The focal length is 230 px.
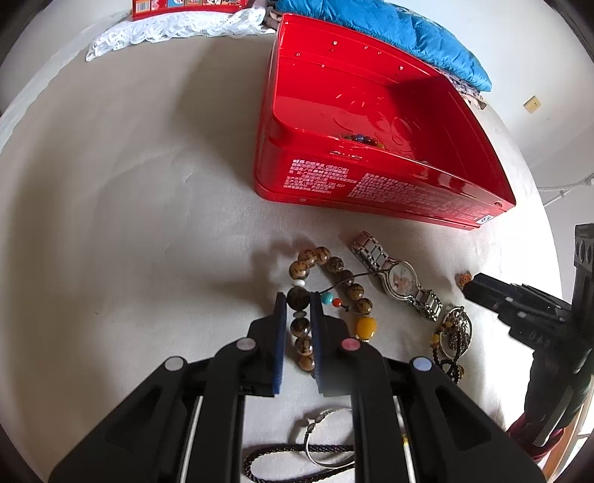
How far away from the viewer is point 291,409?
0.118 metres

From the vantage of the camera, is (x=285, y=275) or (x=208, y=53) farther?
(x=208, y=53)

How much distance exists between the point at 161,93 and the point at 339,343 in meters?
0.257

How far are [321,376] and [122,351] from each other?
0.406 feet

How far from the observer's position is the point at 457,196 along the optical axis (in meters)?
0.147

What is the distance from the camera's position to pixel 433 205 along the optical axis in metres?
0.163

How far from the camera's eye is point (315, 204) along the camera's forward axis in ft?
0.539

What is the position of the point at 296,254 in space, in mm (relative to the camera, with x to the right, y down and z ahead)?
(0, 8, 152)

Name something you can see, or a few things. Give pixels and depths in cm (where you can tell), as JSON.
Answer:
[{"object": "blue cushion", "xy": [381, 28]}, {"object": "black braided cord", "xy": [284, 448]}, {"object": "red lid", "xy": [190, 0]}, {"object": "coloured bead string", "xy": [363, 140]}, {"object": "silver watch", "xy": [397, 275], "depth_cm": 16.1}, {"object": "brown bead bracelet", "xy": [334, 265]}]

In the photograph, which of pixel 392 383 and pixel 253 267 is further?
pixel 253 267

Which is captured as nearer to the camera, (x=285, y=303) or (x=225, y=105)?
(x=285, y=303)

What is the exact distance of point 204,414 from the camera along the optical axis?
4.3cm

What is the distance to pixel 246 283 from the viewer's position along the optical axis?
13.8 centimetres

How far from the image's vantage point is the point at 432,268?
0.179 meters

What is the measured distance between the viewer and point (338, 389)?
0.063m

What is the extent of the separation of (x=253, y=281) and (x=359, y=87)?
0.275 meters

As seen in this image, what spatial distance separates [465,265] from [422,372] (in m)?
0.193

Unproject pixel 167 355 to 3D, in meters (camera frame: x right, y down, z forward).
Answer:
(-0.077, 0.067, 0.110)
